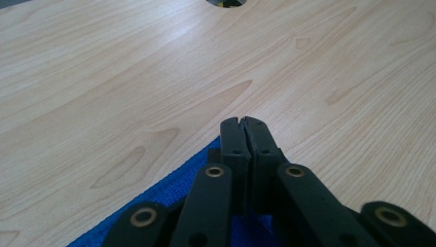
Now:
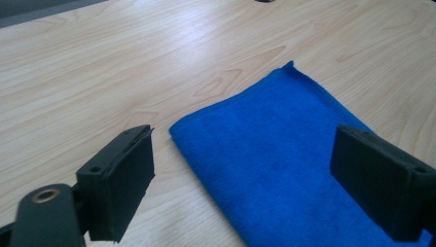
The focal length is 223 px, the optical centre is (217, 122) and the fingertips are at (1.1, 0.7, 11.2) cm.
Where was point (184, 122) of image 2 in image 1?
out of view
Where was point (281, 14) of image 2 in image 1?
[250, 27]
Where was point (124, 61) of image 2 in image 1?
out of view
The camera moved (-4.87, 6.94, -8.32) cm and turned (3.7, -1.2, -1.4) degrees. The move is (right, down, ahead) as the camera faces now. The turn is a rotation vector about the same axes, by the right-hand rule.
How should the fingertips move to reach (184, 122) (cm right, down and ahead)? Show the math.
Same point in image 1: out of view, so can't triangulate
Depth ≈ 18.1 cm
Right of the camera = (x - centre x) · depth / focal length = (184 - 217) · 18.1 / 223 = -2.7 cm
Down from the camera = (y - centre y) · depth / focal length = (122 - 122) · 18.1 / 223 = 0.0 cm
From the fingertips = (right, down, depth) - fingertips = (-2.7, 0.0, 18.1) - (1.1, 0.7, 11.2) = (-3.8, -0.7, 6.9) cm
Between the fingers? no
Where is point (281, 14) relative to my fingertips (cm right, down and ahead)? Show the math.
Same point in image 1: (250, 27)
Lens distortion: small
With the camera's turn undone = (250, 27) rotated by (-3.7, 1.2, 1.4) degrees = (256, 44)
Disparity in y = 44 - 14 = 30 px
Pixels from centre = 44 - 122 = -78 px
Depth = (focal length · move down - pixels from centre · move ahead) / disparity = (223 · 6.94 - (-78) · (-8.32)) / 30 = (1547.62 - 648.96) / 30 = 898.66 / 30 = 30.0 cm
Right of the camera = (x - centre x) · depth / focal length = (281 - 217) · 30.0 / 223 = 8.6 cm
Down from the camera = (y - centre y) · depth / focal length = (14 - 122) · 30.0 / 223 = -14.5 cm
From the fingertips = (right, down, depth) - fingertips = (8.6, -14.5, 30.0) - (1.1, 0.7, 11.2) = (7.5, -15.2, 18.8) cm
Between the fingers? no
